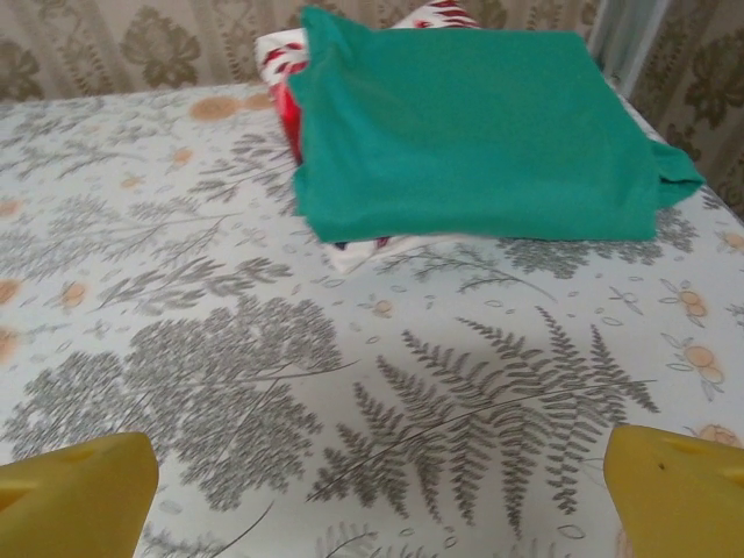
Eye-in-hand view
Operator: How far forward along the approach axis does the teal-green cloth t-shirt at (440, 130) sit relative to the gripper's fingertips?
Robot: around 0.184 metres
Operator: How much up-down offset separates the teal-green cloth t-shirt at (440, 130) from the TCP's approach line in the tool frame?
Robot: up by 0.041 metres
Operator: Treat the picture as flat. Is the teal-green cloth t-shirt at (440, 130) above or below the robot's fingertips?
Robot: above
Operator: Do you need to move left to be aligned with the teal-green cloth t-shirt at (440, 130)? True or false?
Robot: false
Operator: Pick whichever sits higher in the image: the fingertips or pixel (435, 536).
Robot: the fingertips
